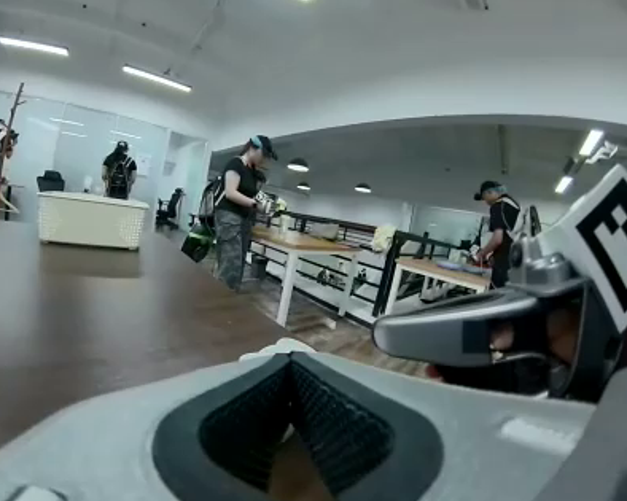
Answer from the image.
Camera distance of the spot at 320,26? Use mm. It's about 2537 millimeters away.
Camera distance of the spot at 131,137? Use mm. It's about 3583 millimeters away.
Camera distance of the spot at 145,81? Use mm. It's about 3425 millimeters away.
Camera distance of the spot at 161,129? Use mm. It's about 3974 millimeters away.
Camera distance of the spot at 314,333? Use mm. It's about 2042 millimeters away.
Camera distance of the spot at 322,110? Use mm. It's about 2841 millimeters away.
